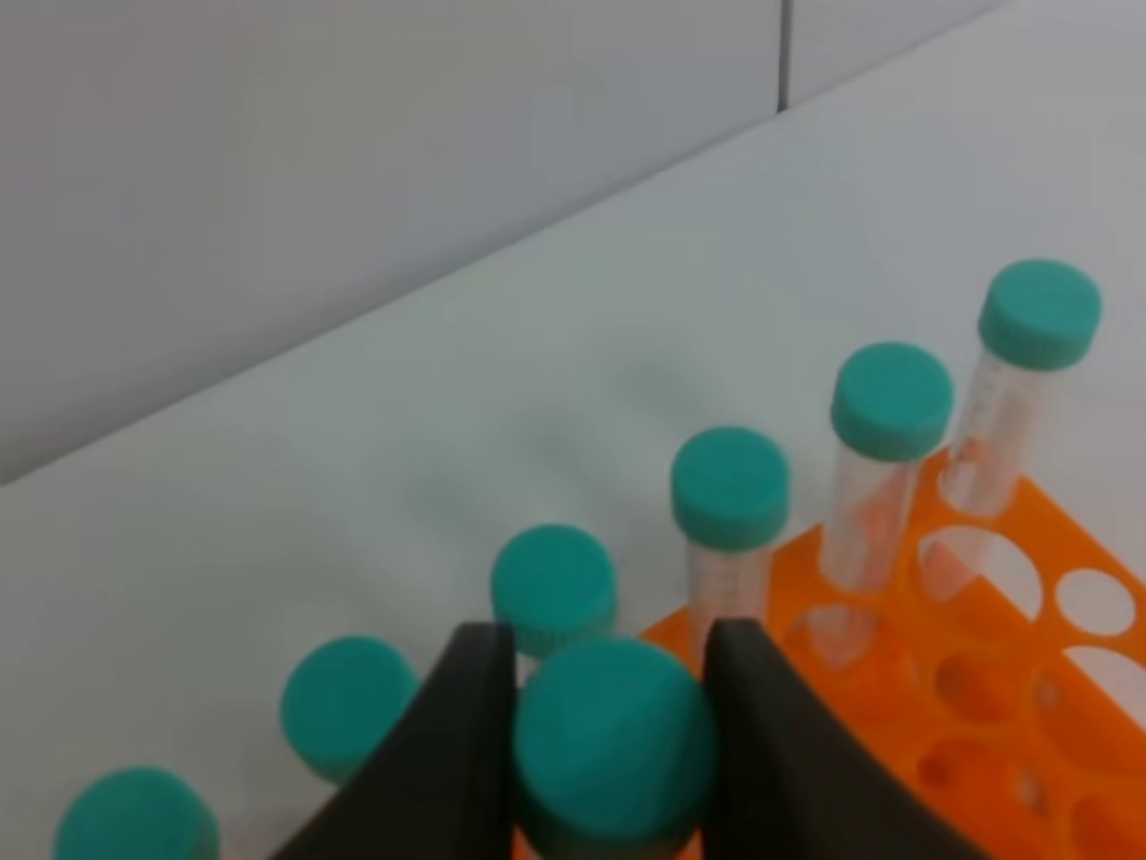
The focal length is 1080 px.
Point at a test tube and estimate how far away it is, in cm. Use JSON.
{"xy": [613, 739], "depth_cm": 10.4}
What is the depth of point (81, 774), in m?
0.315
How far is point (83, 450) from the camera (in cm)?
38.7
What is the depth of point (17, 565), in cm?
36.0
